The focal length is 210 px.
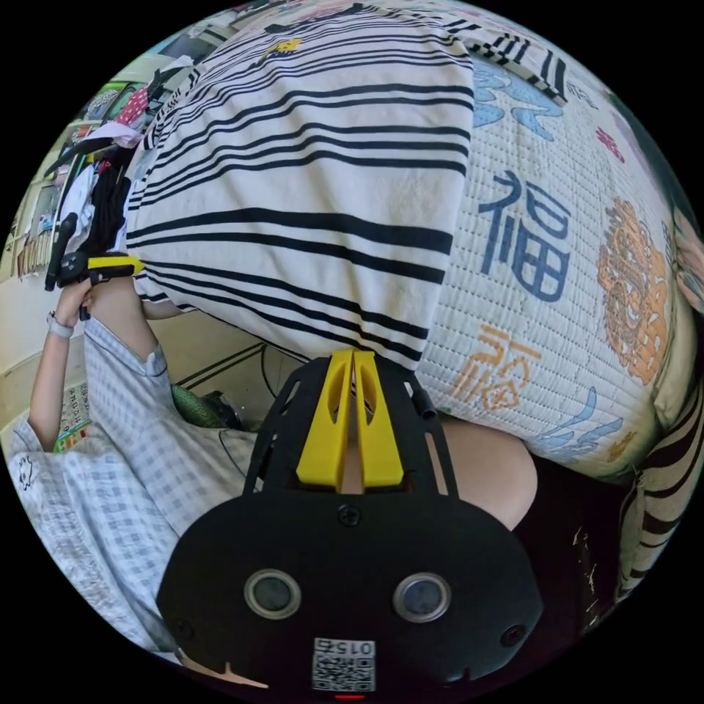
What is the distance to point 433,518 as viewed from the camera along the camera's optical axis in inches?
1.66

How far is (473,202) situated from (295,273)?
146 millimetres

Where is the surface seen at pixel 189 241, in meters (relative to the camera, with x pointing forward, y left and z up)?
(0.184, 0.198, 0.142)

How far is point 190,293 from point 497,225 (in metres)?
0.35

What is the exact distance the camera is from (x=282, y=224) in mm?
146

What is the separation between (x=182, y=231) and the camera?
0.18m

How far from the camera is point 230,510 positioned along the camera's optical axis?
4.2cm

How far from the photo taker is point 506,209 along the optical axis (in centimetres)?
9.8

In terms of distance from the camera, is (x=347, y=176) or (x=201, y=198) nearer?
(x=347, y=176)

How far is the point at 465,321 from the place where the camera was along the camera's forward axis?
0.13 m

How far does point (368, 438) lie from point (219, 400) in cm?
114.2

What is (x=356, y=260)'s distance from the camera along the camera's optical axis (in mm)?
135

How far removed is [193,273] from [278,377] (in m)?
0.67

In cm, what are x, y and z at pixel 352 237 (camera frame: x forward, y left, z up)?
(13.2, -0.1, 8.5)

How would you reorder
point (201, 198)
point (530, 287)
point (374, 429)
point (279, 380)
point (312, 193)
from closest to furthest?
point (374, 429)
point (530, 287)
point (312, 193)
point (201, 198)
point (279, 380)

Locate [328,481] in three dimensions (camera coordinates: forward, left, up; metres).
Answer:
(0.058, 0.007, -0.039)

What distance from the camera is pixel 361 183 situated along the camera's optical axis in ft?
0.39

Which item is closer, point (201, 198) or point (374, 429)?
point (374, 429)

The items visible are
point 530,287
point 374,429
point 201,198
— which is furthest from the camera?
point 201,198

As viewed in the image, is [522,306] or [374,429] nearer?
[374,429]

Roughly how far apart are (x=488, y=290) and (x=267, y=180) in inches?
8.14

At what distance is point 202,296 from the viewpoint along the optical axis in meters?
0.22
